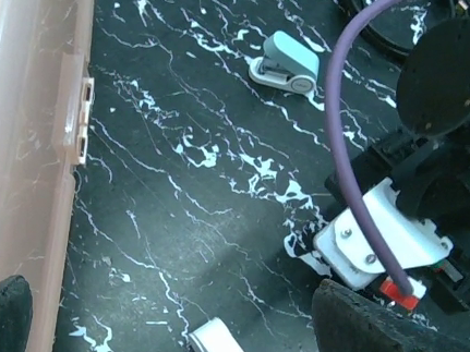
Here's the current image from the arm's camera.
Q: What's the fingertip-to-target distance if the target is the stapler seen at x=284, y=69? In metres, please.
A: 0.379
